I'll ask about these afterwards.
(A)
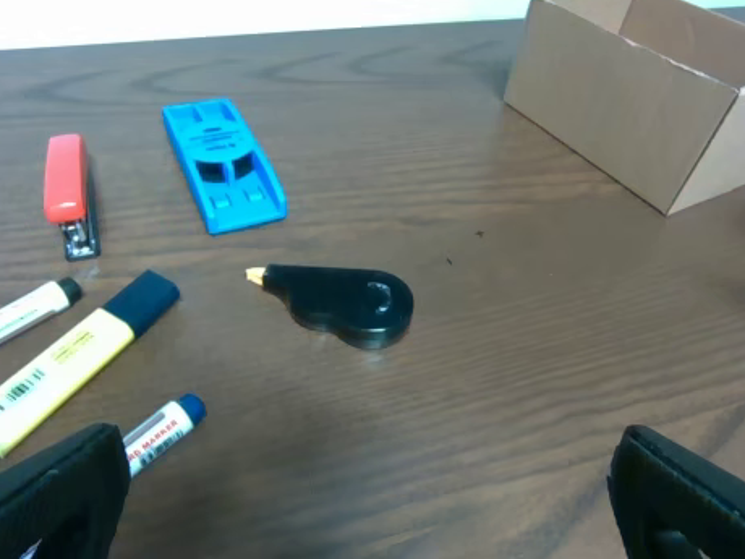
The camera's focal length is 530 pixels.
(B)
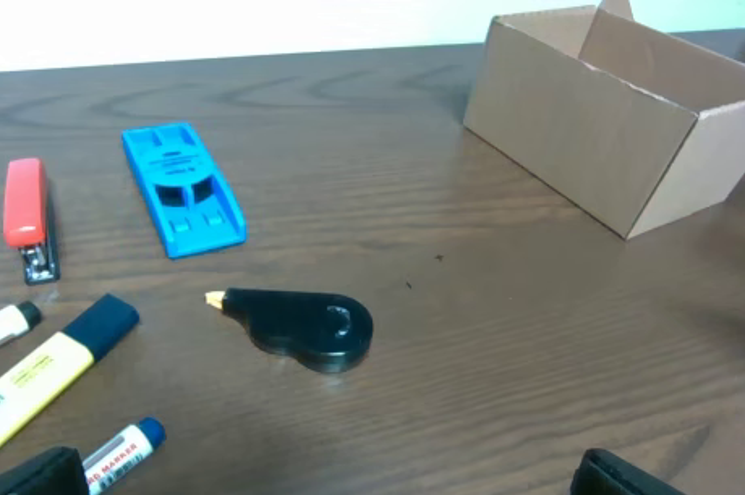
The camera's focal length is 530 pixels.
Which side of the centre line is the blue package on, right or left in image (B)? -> left
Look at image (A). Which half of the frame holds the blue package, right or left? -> left
